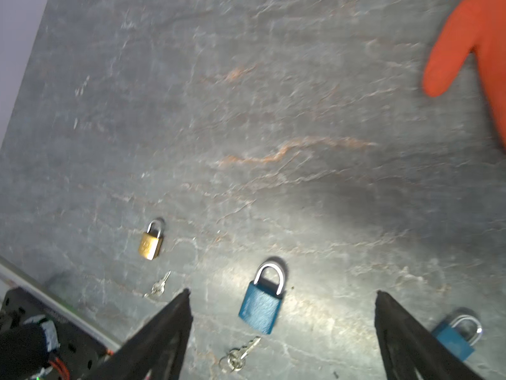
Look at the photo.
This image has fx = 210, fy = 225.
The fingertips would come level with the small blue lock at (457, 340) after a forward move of 1.5 in.
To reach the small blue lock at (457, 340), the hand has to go right.
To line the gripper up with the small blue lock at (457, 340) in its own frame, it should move 5.6 in right and 3.9 in down.
